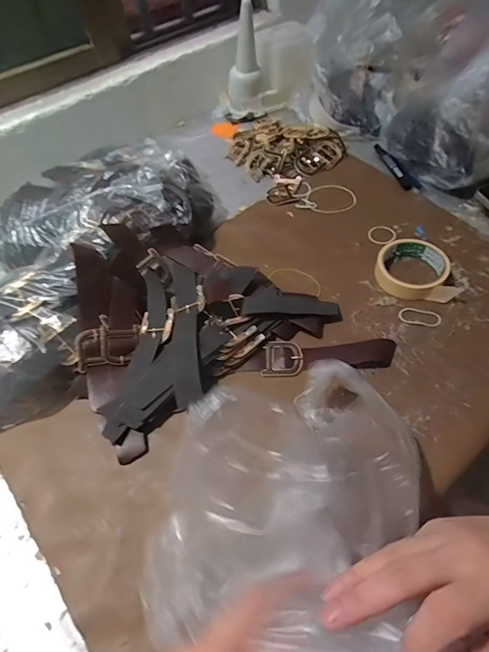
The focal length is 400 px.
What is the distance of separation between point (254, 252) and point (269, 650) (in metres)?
0.480

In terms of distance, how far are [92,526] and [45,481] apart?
0.247ft

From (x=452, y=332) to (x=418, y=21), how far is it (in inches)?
25.96

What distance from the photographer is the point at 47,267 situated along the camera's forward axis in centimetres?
49.6

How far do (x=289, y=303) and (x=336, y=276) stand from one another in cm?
9.6

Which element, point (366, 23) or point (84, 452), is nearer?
point (84, 452)

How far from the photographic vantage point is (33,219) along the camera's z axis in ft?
1.762

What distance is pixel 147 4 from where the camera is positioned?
833mm

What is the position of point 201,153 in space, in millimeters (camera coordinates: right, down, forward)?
(-83, -334, 771)

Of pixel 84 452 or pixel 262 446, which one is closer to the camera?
pixel 262 446

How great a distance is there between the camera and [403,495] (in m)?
0.306

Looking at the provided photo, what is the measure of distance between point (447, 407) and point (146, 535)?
34.8cm

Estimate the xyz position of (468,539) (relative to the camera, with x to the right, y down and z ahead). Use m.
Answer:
(0.137, 0.131, 0.243)

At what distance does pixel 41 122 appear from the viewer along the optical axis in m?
0.684

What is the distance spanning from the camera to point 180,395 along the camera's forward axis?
0.442 metres

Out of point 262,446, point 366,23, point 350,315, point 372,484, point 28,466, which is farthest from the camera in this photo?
point 366,23

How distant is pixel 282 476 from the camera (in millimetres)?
267

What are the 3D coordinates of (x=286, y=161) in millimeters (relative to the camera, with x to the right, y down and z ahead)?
(77, -301, 727)

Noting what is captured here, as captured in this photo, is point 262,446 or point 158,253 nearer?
point 262,446

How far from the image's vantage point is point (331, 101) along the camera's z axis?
30.24 inches

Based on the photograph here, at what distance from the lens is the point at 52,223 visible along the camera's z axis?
20.84 inches

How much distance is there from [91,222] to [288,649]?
1.618 ft

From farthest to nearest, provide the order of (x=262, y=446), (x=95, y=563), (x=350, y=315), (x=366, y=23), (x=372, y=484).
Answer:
(x=366, y=23)
(x=350, y=315)
(x=95, y=563)
(x=372, y=484)
(x=262, y=446)
